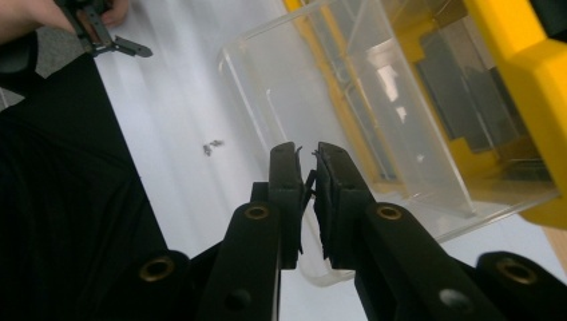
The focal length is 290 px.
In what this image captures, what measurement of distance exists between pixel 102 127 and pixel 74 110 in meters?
0.06

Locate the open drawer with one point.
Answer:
(348, 86)

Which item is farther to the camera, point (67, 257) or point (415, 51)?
point (67, 257)

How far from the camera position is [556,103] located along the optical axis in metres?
0.11

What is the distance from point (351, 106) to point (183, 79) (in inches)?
9.67

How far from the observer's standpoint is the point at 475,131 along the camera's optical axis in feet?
0.66

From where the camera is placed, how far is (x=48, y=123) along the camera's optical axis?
48.5 centimetres

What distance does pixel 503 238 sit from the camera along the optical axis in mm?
416

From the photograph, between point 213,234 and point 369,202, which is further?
point 213,234

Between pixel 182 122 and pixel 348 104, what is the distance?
239 mm

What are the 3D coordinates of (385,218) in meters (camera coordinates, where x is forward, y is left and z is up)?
(0.071, -0.025, -0.014)

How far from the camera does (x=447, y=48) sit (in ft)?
0.67

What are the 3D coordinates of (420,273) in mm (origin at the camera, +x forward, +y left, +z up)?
(53, -25, -21)

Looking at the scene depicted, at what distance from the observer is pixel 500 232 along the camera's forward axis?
416 millimetres

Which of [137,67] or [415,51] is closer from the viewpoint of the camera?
[415,51]

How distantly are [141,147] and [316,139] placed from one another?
0.841 ft

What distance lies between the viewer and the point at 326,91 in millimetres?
426

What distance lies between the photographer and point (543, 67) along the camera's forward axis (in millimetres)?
109

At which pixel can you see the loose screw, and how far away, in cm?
(213, 145), 42.4 cm
